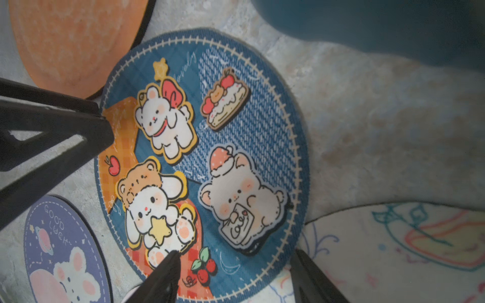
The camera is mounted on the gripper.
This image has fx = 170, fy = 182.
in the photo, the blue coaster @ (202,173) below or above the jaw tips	above
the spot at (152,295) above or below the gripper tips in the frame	below
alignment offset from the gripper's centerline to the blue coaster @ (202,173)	left by 2cm / up by 3cm
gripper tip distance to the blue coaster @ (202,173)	5cm
